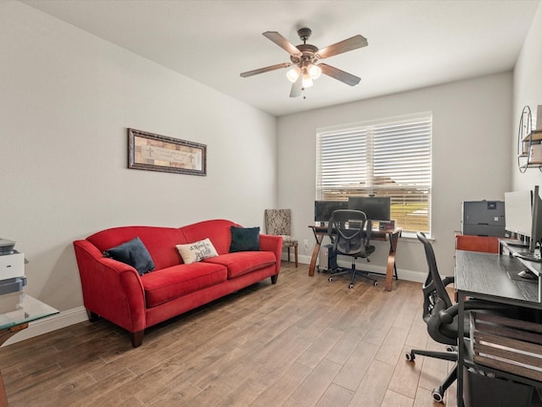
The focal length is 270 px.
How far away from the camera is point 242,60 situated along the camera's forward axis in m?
3.21

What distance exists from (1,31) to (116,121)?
1.02 meters

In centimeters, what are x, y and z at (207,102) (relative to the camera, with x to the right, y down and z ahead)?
(-91, -145, 399)

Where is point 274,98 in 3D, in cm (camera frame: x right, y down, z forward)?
(6, -169, 442)

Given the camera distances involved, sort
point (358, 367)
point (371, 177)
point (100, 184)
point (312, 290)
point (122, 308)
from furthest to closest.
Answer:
point (371, 177) → point (312, 290) → point (100, 184) → point (122, 308) → point (358, 367)

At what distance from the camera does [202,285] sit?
9.18 ft

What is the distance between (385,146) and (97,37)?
12.7 feet

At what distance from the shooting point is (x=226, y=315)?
9.30 ft

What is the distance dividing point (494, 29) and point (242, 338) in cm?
366

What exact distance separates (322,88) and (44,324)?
4.10 m

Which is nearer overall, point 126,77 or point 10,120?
point 10,120

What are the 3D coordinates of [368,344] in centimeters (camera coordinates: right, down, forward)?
(81, 116, 222)

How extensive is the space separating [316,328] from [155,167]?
100 inches

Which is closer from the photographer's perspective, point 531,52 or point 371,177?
point 531,52

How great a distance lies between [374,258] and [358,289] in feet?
2.84

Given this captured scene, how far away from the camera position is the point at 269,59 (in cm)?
318

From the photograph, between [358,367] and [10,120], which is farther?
[10,120]

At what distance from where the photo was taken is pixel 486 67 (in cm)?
320

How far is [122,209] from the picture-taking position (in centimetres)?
308

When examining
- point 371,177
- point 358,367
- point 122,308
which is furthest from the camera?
point 371,177

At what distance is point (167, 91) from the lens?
11.4 ft

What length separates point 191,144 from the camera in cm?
374

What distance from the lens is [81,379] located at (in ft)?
6.12
